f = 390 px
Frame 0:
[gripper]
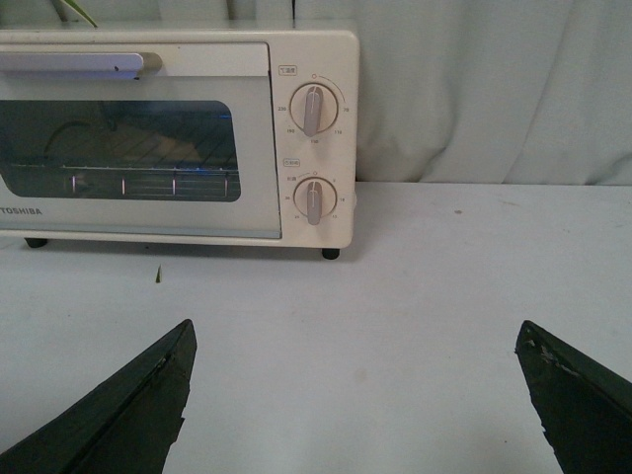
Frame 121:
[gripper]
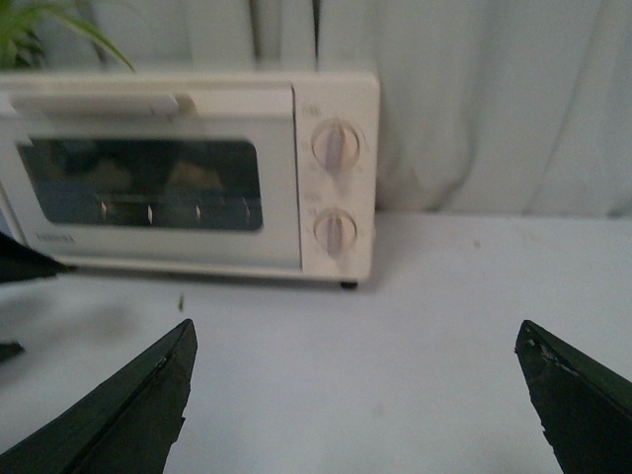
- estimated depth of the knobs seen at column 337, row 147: 298 mm.
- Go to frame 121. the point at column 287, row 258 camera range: 363 mm.
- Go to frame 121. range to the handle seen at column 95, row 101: 303 mm.
